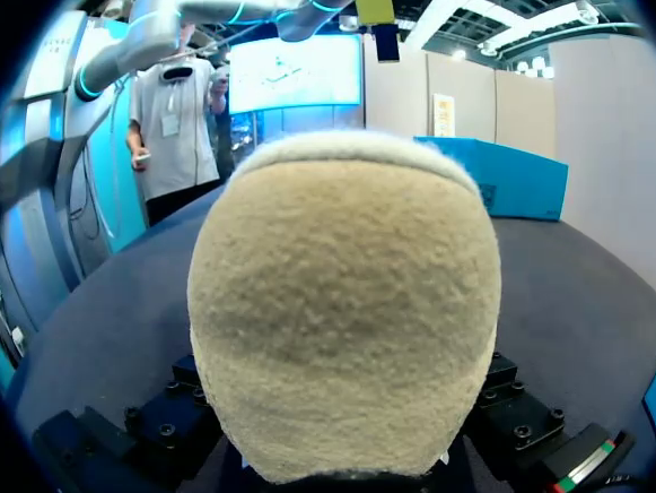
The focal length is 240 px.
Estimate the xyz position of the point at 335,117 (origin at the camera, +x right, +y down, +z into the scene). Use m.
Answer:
(0.048, -1.053, 1.733)

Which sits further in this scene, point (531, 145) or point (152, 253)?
point (531, 145)

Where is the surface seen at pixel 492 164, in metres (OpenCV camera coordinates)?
(0.289, -0.150, 0.331)

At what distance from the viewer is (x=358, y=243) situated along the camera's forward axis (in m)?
0.044

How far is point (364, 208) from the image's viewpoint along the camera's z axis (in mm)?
45

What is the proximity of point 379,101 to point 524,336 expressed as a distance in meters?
2.038

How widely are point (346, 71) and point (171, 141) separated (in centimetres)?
139.1

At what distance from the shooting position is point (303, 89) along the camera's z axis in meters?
1.562

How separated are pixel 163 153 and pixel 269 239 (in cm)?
111.4

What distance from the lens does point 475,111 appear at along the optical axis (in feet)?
5.879

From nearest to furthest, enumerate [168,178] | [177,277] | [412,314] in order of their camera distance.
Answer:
1. [412,314]
2. [177,277]
3. [168,178]

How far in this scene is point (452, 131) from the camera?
6.270 feet

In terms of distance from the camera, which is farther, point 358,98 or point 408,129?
point 408,129

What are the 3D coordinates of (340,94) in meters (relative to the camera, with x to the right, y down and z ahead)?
(0.075, -1.186, 1.582)

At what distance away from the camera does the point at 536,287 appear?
0.567 feet

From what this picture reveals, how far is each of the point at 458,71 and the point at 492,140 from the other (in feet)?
2.733

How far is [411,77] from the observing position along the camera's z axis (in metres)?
1.638

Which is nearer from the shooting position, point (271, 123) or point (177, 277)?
point (177, 277)

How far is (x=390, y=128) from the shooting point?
181.3 centimetres

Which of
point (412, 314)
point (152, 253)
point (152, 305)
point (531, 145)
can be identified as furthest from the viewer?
point (531, 145)

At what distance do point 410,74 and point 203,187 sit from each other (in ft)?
6.329

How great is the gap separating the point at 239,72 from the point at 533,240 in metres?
2.103

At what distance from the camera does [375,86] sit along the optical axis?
1.613m
